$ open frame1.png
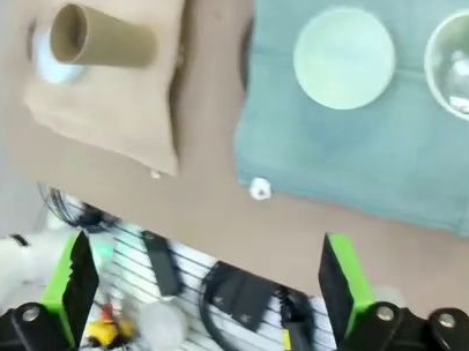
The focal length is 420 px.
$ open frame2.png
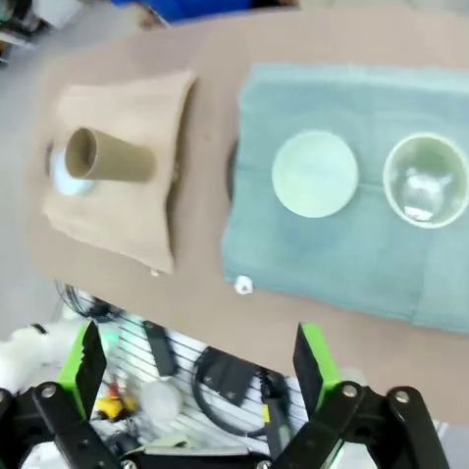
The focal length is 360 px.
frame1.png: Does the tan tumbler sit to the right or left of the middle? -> Left
